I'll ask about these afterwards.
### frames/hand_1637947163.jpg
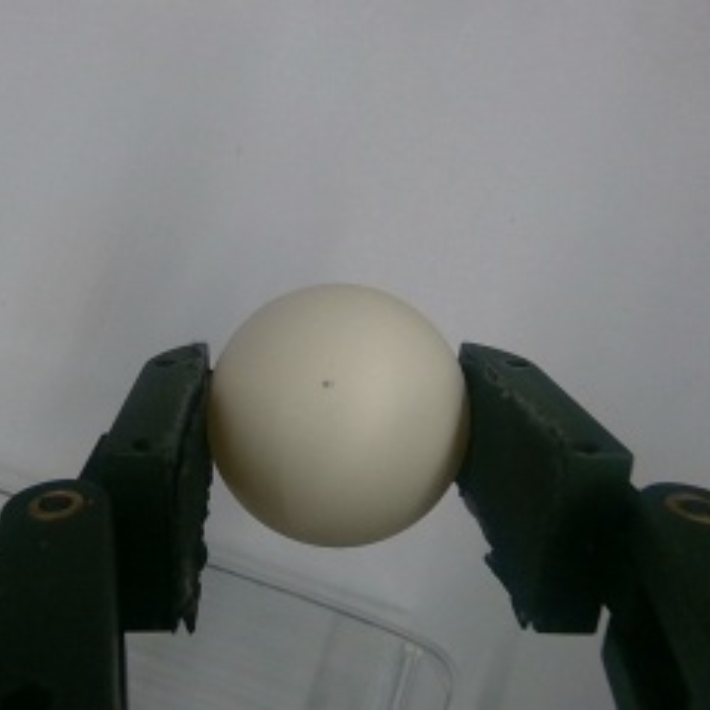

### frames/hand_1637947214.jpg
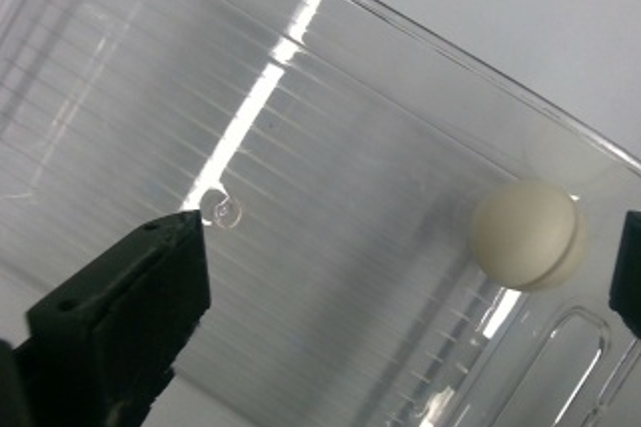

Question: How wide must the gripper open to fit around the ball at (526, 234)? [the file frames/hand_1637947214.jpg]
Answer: ~34 millimetres

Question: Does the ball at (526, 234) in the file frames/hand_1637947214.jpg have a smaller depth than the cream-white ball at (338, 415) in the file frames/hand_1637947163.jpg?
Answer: no

